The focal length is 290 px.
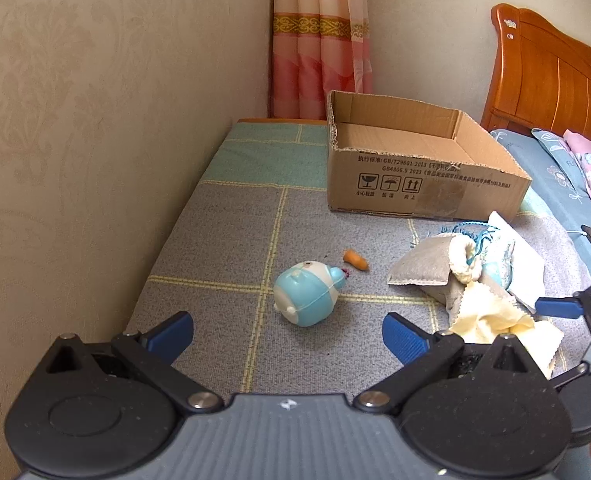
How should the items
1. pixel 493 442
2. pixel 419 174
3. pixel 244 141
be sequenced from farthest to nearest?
pixel 244 141 → pixel 419 174 → pixel 493 442

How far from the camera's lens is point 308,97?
79.7 centimetres

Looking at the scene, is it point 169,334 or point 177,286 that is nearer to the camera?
point 169,334

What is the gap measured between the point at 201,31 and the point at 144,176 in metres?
0.227

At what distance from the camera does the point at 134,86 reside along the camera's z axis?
0.203m

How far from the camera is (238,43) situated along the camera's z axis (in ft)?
1.483

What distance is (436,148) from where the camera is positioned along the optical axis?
0.425 meters

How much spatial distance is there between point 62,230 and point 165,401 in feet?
0.540

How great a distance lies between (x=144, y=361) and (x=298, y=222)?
0.238 m

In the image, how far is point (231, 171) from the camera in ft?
1.213

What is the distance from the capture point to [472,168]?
0.255 metres

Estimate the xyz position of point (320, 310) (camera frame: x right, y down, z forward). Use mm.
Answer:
(17, 48, 193)

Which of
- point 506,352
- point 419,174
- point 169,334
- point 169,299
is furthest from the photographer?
point 419,174

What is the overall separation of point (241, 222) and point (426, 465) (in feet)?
0.918

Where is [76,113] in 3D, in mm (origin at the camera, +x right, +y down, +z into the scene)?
(-150, -89, 144)

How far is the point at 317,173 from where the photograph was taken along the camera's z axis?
0.369 metres

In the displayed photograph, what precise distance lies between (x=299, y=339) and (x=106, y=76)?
10.01 inches

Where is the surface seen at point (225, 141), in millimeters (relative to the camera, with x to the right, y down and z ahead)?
(-110, -157, 435)

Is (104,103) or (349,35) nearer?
(104,103)

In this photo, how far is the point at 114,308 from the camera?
21.0 centimetres

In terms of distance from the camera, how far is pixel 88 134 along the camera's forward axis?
0.528ft

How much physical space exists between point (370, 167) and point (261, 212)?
0.124m

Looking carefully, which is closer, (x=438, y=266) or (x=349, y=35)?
(x=438, y=266)
